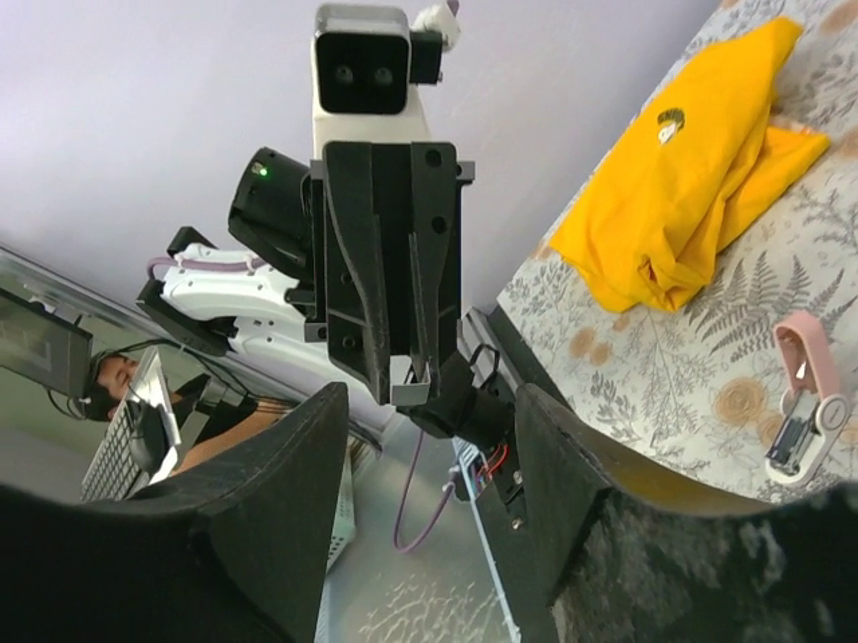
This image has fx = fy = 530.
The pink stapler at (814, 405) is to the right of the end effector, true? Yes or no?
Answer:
yes
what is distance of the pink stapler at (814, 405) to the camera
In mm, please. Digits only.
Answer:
326
